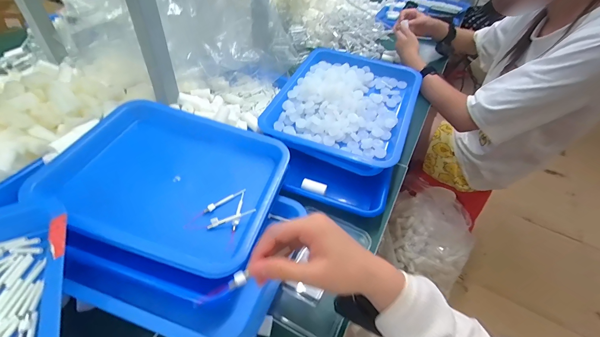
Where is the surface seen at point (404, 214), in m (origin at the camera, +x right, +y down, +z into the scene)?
(0.373, 0.165, 1.003)

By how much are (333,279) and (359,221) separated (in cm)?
20.3

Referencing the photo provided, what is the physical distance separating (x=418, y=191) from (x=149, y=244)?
0.96 metres

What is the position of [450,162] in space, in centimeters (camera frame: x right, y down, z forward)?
(50.7, -2.0, 95.3)

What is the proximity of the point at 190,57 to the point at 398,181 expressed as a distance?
0.48m

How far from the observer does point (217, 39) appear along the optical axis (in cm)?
60.8

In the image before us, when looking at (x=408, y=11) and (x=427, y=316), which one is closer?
(x=427, y=316)

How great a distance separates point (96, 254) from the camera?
308 mm

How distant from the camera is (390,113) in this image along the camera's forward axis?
0.57 meters

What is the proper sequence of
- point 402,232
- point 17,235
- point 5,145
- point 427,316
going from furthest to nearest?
point 402,232 → point 5,145 → point 17,235 → point 427,316

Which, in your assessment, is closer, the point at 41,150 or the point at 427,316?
the point at 427,316

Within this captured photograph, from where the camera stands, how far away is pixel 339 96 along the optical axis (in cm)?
55.6

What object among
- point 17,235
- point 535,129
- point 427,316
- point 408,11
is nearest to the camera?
point 427,316

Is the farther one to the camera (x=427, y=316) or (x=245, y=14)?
(x=245, y=14)

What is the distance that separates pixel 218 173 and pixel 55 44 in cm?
50.3

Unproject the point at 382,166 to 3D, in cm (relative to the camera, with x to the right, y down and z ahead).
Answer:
(13.6, -0.3, 46.7)

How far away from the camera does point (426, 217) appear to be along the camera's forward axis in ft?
3.12

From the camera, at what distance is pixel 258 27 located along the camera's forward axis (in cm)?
65.1

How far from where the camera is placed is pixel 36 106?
1.418ft

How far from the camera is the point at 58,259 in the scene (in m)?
0.26

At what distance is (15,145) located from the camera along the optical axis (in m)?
0.38

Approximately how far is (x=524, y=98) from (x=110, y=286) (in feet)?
2.65

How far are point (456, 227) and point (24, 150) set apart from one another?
1188mm
